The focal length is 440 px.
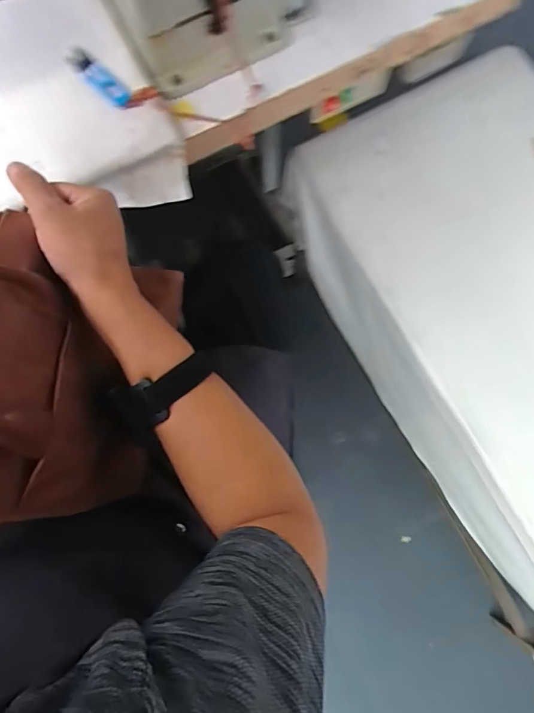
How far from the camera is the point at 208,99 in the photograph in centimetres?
49.1

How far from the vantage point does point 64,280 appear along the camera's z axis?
1.117 ft

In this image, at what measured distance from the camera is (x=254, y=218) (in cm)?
97.1

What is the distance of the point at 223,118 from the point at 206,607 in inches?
19.04

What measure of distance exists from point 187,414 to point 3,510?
0.14 m

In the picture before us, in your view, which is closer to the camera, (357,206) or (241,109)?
(241,109)

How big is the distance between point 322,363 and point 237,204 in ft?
1.49

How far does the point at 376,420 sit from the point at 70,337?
0.90 metres

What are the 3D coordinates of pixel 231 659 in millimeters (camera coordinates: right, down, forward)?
(-16, 132, 190)

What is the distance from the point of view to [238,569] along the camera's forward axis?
0.25m

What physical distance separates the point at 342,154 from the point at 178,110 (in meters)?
0.33

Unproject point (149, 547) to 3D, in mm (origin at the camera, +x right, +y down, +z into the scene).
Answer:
(-101, 163, 373)

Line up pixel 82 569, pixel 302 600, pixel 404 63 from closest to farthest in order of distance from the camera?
pixel 302 600 → pixel 82 569 → pixel 404 63

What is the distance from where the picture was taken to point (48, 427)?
1.091ft

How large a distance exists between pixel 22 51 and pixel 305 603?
23.57 inches

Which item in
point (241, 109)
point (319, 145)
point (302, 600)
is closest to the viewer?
point (302, 600)

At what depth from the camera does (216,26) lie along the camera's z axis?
0.46 metres

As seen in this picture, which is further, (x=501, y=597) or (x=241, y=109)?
(x=501, y=597)

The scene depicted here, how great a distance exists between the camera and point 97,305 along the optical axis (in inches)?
13.39

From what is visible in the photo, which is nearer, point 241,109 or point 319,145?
point 241,109

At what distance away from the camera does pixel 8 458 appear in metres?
0.32

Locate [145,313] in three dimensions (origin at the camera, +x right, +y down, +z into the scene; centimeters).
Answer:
(-9.5, -3.4, 34.1)

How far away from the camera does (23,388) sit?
0.33 m
